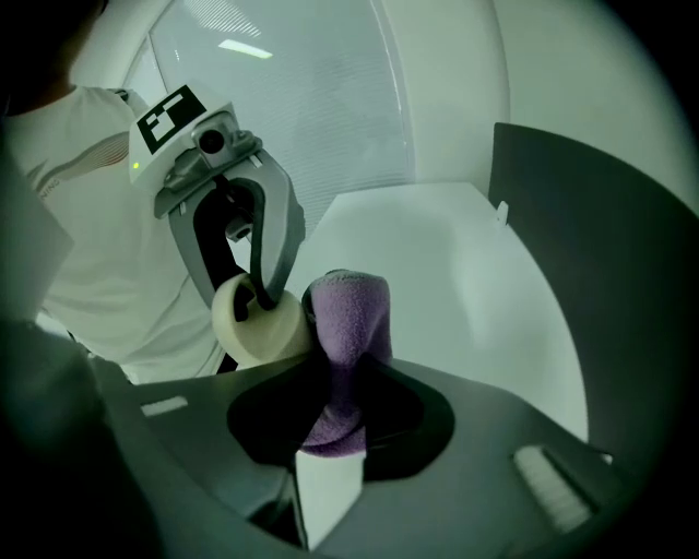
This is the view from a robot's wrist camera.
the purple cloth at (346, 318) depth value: 0.10 m
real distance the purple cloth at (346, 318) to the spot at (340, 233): 0.44 m
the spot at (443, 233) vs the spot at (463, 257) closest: the spot at (463, 257)
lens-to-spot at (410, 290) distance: 0.30 m
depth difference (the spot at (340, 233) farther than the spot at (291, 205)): 0.41 m
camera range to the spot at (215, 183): 0.09 m
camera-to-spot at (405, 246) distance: 0.39 m
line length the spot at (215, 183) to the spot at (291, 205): 0.07 m
